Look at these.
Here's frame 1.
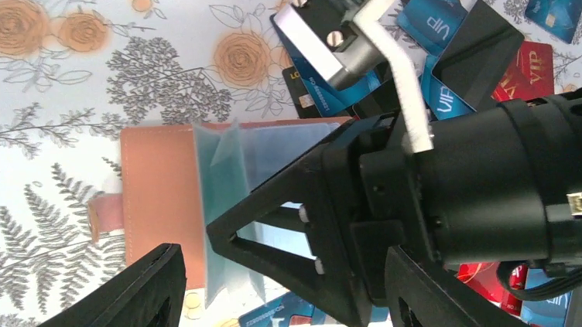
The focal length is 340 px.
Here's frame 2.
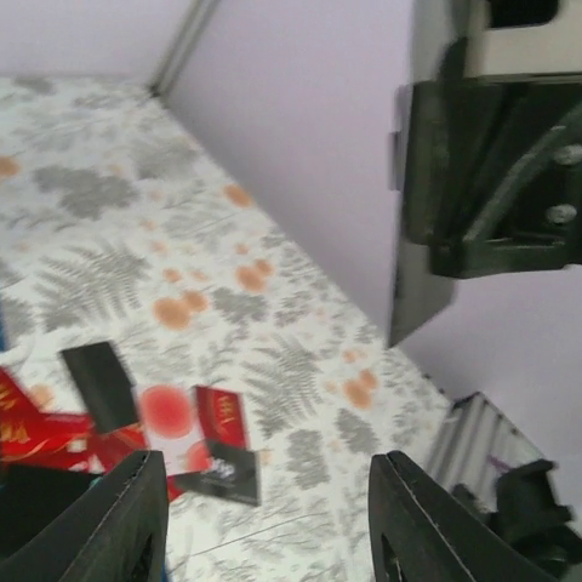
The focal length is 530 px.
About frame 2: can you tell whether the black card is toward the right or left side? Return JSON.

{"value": "left"}

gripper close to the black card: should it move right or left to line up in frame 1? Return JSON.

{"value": "right"}

